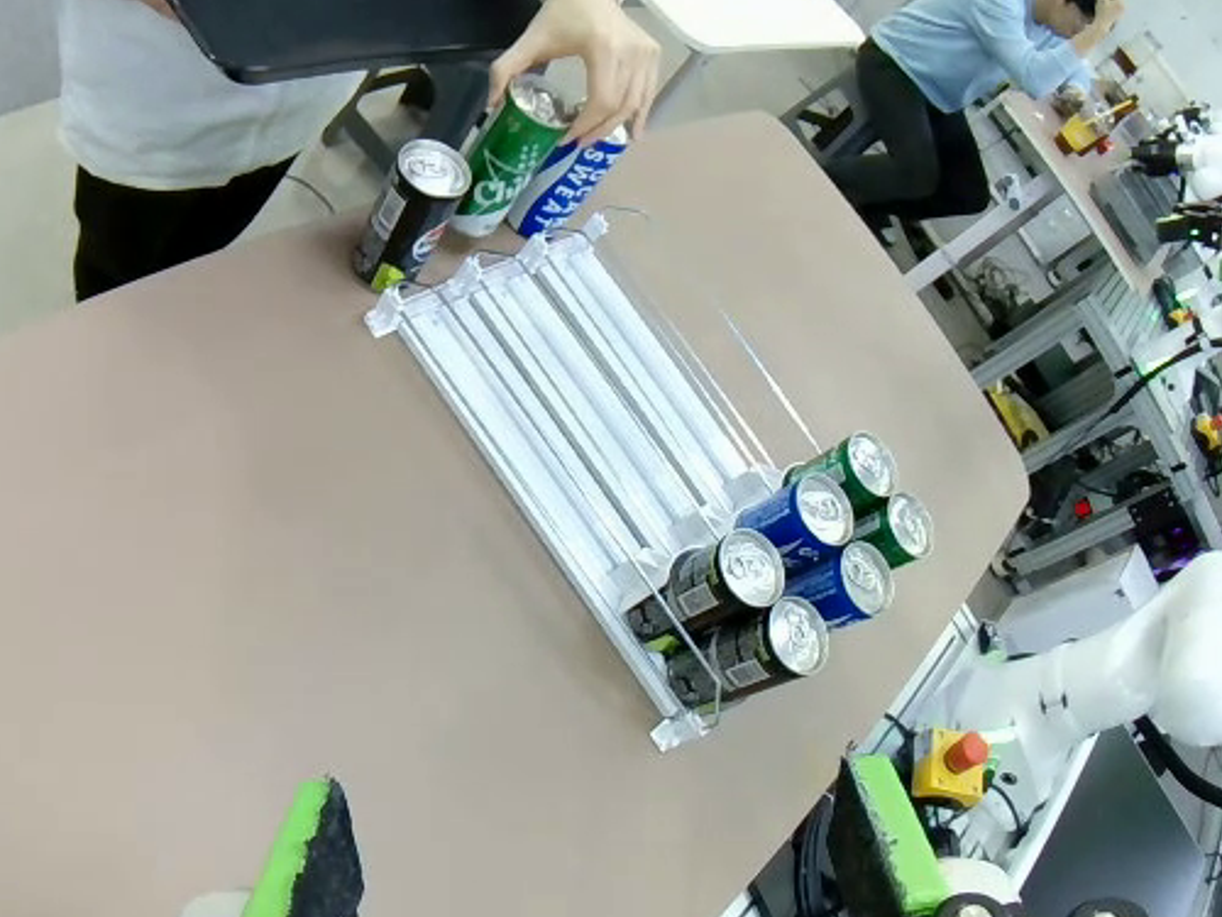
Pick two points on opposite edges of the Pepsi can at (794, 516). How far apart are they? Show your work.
Real span ~ 5.6 cm
Opposite edges: (779, 491), (823, 561)
Span in pixels = sqrt((823 - 779)**2 + (561 - 491)**2) = 83 px
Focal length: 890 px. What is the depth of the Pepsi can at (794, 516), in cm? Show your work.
Depth = focal length * real span / span in pixels = 890 * 5.6 / 83 = 60.0 cm
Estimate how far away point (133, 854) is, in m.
0.435
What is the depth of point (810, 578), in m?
0.581
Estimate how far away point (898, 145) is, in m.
2.215
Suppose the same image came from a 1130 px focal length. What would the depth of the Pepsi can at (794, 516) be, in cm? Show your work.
Depth = focal length * real span / span in pixels = 1130 * 5.6 / 83 = 76.2 cm
